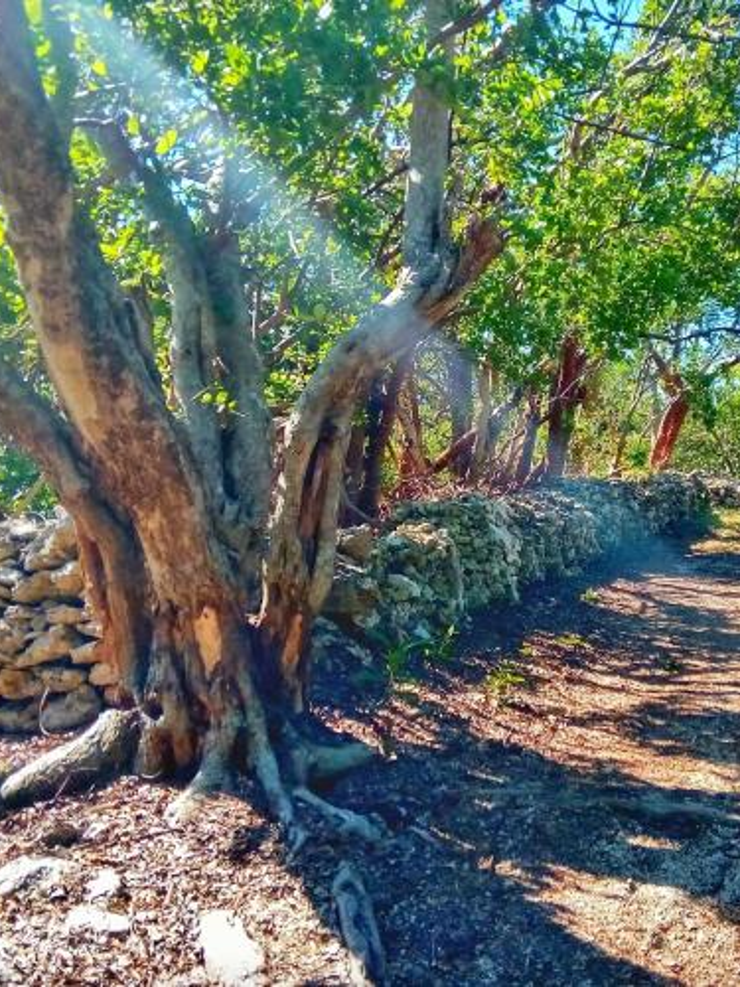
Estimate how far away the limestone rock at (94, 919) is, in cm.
328.9
